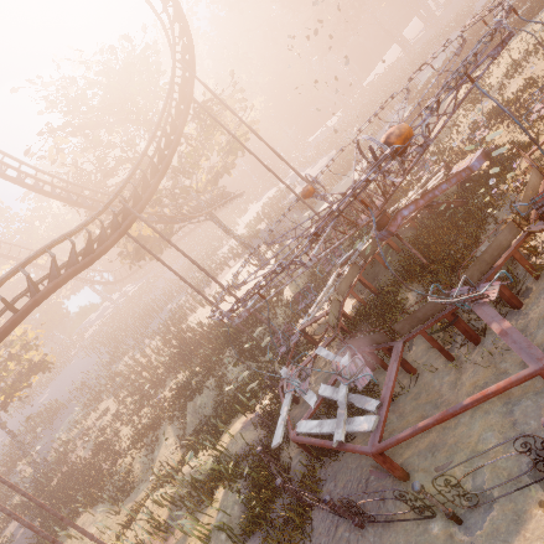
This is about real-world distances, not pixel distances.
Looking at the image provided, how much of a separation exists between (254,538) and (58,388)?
163ft

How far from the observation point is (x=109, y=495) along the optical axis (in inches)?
848

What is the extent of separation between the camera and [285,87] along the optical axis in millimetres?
67198

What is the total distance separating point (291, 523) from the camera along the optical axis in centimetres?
890

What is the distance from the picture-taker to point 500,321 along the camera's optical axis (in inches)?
254

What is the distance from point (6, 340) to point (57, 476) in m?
12.2

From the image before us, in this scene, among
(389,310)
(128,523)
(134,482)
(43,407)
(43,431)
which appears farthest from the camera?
(43,407)

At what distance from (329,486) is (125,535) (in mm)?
11470

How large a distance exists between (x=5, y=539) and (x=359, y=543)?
1223 inches

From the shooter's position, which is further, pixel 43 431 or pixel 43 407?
pixel 43 407

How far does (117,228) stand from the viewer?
693 inches

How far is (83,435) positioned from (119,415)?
5.63 m

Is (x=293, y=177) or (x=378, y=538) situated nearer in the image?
(x=378, y=538)

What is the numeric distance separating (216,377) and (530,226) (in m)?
17.2

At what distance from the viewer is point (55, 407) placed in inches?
1775

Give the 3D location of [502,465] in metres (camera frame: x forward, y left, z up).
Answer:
(5.63, -3.42, -2.86)

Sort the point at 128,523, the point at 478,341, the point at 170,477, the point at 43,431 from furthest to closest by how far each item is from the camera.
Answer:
the point at 43,431 > the point at 128,523 > the point at 170,477 > the point at 478,341

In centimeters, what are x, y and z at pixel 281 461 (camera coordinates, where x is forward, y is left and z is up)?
(1076, -30, -521)

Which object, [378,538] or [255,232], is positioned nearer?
[378,538]

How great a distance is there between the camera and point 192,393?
71.9 feet

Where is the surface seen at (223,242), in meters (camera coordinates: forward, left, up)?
(57.15, 6.71, 4.18)

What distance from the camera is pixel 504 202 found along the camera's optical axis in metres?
10.2

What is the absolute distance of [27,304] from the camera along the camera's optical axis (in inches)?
555
